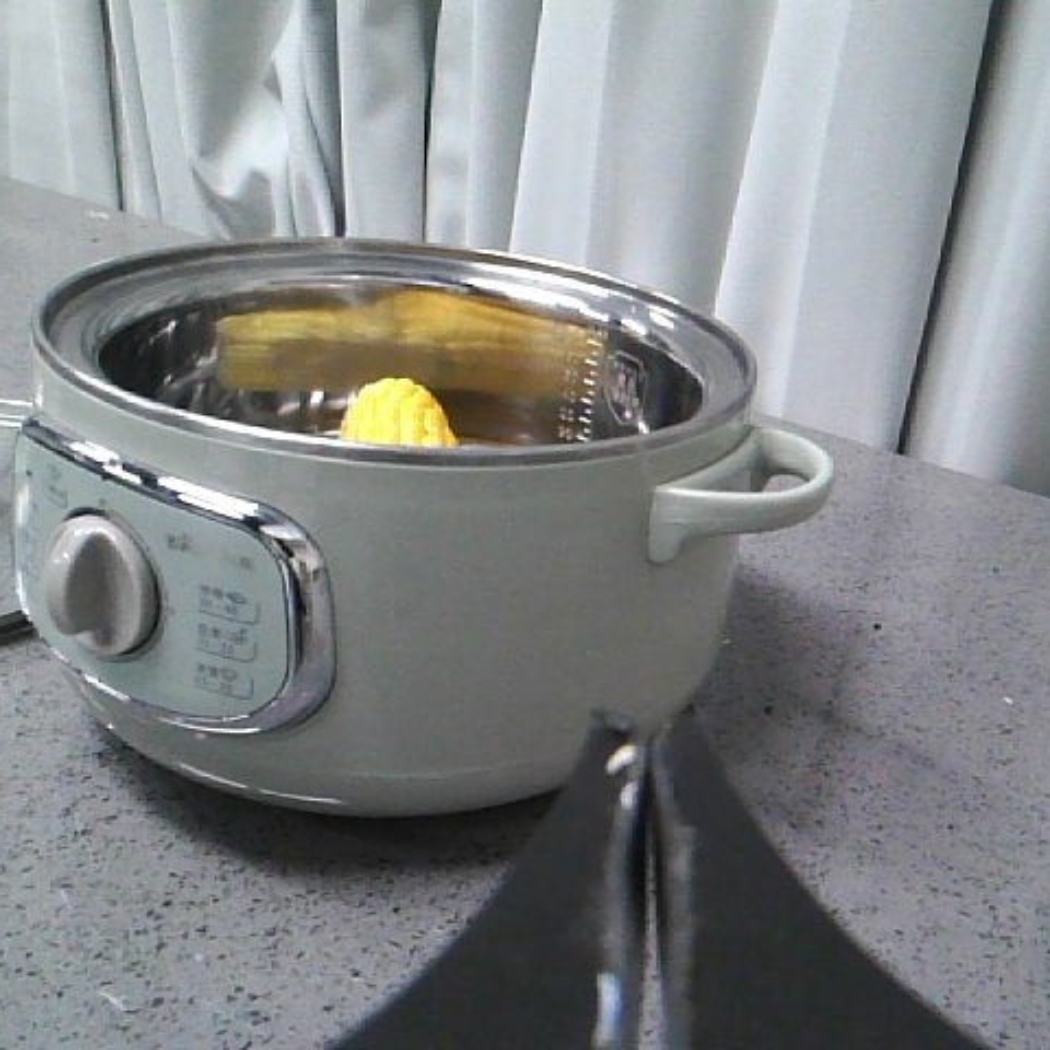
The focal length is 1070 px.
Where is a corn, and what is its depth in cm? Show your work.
Position in the image: (392, 410)
Endpoints: (346, 412), (442, 412)
Apparent size = 442 - 346 = 96 px
True size ≈ 3.9 cm
Distance from the camera = focal length · true size / apparent size = 1070 · 3.9 / 96 = 43.5 cm
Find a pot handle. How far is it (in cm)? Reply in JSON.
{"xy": [694, 504], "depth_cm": 30.6}
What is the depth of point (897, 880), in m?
0.349
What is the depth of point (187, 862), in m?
0.317
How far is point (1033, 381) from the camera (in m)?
0.670
